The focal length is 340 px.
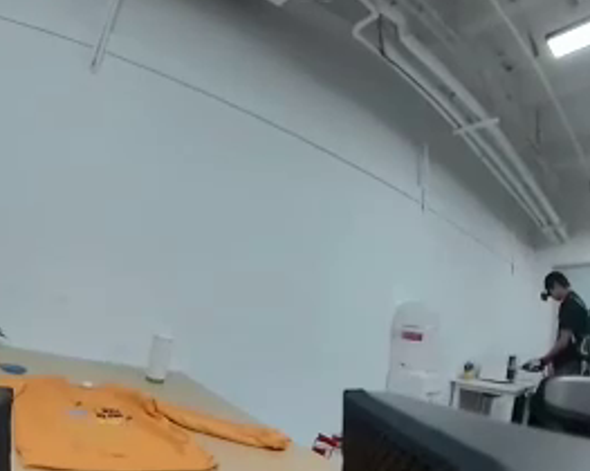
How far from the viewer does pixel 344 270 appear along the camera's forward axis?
2146mm

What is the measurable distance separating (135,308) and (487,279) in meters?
3.770

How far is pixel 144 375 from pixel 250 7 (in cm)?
215.2

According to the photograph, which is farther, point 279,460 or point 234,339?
point 234,339

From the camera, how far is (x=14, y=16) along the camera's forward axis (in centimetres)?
98.5

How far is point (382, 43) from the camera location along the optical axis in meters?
2.046

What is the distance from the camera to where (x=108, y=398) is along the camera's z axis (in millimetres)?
734

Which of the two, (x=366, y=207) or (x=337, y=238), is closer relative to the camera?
(x=337, y=238)

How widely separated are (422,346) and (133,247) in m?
1.965

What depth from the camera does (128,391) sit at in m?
0.788

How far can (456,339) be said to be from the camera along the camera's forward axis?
10.362 feet

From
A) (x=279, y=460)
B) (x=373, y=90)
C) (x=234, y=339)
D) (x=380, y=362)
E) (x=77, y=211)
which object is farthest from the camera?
(x=373, y=90)

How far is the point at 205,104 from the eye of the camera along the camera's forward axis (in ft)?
5.261

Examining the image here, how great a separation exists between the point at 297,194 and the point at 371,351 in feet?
3.800

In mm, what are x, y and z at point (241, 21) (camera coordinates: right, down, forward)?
(-255, -1295, 1845)

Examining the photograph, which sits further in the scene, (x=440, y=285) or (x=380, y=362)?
(x=440, y=285)

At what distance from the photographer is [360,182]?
2348mm

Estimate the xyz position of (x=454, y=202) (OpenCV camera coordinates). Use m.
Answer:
(1.542, -0.304, 3.339)

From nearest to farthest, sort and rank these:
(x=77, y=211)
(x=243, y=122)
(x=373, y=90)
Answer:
(x=77, y=211) < (x=243, y=122) < (x=373, y=90)

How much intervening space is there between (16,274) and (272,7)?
219.6 centimetres

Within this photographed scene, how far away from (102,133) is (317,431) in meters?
1.987

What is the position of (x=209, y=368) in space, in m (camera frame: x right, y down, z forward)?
(-0.369, 0.625, 1.479)

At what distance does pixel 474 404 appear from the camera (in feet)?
10.442
